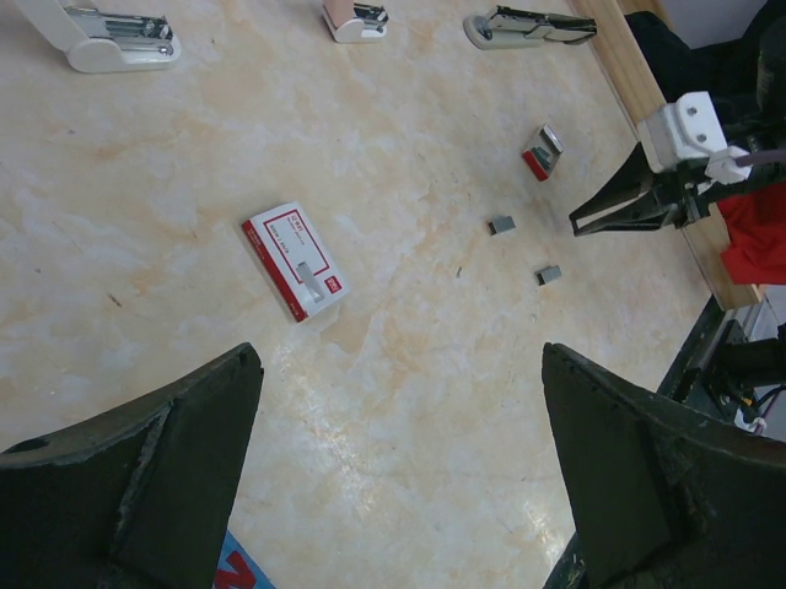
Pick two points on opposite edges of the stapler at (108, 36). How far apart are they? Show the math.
Real size ≈ 6.8 cm
Opposite edges: (44, 36), (176, 36)
Size in pixels = 176 - 44 = 132 px
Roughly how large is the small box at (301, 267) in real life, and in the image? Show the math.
Real size ≈ 6.9 cm
Opposite edges: (267, 211), (326, 307)
Size in pixels = √((326 - 267)² + (307 - 211)²) = 113 px
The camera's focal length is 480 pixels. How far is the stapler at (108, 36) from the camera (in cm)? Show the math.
Depth = focal length × real size / size in pixels = 480 × 6.8 / 132 = 24.7 cm
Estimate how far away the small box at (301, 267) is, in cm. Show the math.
Depth = focal length × real size / size in pixels = 480 × 6.9 / 113 = 29.3 cm
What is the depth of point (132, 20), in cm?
26.7
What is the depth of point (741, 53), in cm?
69.9
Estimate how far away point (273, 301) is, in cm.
29.0
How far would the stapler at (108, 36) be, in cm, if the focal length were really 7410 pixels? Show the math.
Depth = focal length × real size / size in pixels = 7410 × 6.8 / 132 = 381.7 cm
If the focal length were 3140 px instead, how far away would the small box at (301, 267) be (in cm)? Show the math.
Depth = focal length × real size / size in pixels = 3140 × 6.9 / 113 = 191.7 cm
